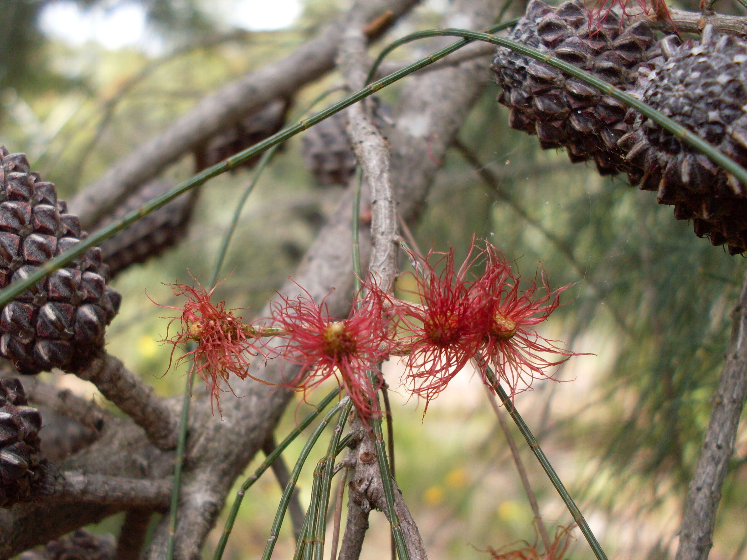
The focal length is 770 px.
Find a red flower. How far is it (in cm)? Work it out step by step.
Location: (439, 323)
Edge pixels: (425, 407), (451, 249)
Size in the image = sqrt((451 - 425)**2 + (407 - 249)**2) = 160 px
True size ~ 1.8 cm
Distance from the camera = focal length * true size / size in the image = 770 * 1.8 / 160 = 8.7 cm
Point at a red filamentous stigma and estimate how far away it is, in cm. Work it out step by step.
Location: (515, 325)
Edge pixels: (489, 243), (528, 388)
Size in the image = sqrt((528 - 489)**2 + (388 - 243)**2) = 150 px
True size ~ 1.7 cm
Distance from the camera = focal length * true size / size in the image = 770 * 1.7 / 150 = 8.7 cm
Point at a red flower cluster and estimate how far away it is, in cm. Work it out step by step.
Location: (371, 339)
Edge pixels: (169, 342), (550, 315)
Size in the image = sqrt((550 - 169)**2 + (342 - 315)**2) = 382 px
True size ~ 4.2 cm
Distance from the camera = focal length * true size / size in the image = 770 * 4.2 / 382 = 8.5 cm
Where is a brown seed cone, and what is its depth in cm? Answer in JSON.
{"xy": [0, 250], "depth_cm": 8.4}
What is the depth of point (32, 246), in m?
0.09
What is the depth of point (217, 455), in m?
0.11
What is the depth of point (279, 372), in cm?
11.4
